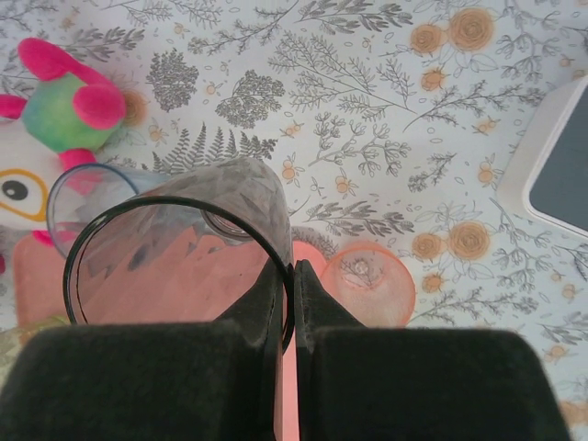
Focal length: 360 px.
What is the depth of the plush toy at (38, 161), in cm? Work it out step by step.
Real span ≈ 18.1 cm
Edge pixels: (12, 227), (79, 63)
Span in the image = √((79 − 12)² + (227 − 63)²) = 177 px
Depth = focal length × real span / span in the image = 360 × 18.1 / 177 = 36.8 cm
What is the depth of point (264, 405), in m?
0.060
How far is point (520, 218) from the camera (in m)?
0.351
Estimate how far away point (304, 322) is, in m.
0.081
